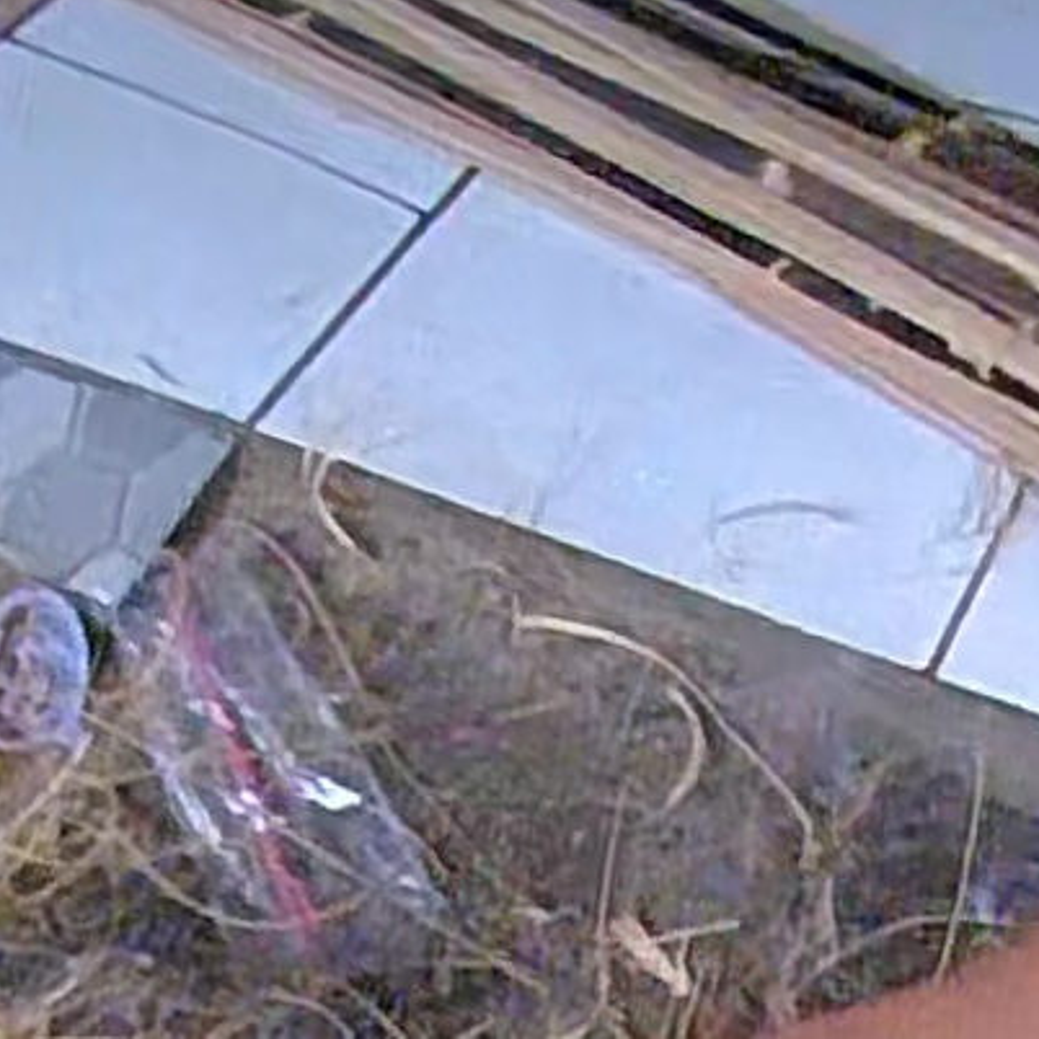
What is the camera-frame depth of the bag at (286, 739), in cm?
85.6
